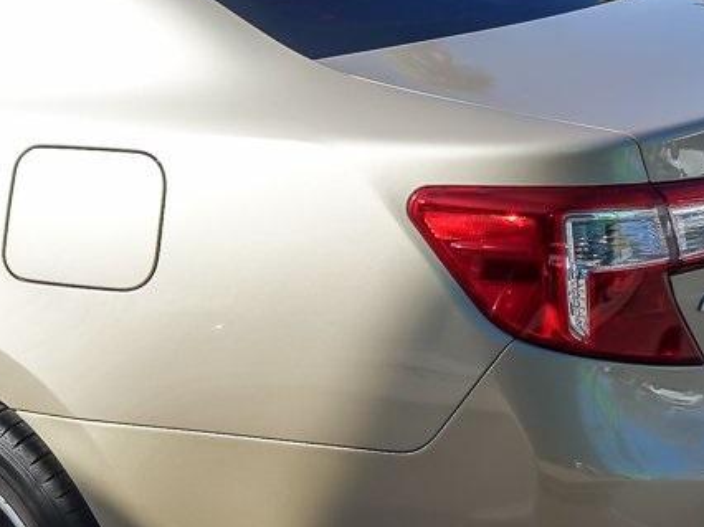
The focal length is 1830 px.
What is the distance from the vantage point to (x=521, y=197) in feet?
8.14

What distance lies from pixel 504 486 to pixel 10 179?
2.84 feet

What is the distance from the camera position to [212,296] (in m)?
2.56

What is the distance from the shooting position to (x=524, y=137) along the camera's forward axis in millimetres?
2517

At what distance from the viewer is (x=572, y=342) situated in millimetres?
2482

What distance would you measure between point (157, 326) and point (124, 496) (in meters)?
0.26

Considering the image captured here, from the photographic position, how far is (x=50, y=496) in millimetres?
2724

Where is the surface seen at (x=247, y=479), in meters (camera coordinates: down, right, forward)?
(0.31, -0.15, 2.58)

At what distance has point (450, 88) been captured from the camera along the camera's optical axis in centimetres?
269

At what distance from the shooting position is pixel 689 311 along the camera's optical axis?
2.58 meters

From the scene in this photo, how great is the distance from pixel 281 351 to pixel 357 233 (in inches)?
7.7

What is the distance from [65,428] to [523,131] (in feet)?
2.60

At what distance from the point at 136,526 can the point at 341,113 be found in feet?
2.21

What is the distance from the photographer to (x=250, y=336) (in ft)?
8.36

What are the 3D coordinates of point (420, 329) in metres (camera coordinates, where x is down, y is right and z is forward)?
(0.09, 0.09, 2.47)

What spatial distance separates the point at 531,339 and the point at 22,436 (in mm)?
803

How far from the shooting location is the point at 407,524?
8.30 feet

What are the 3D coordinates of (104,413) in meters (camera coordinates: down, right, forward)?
(0.22, -0.36, 2.64)
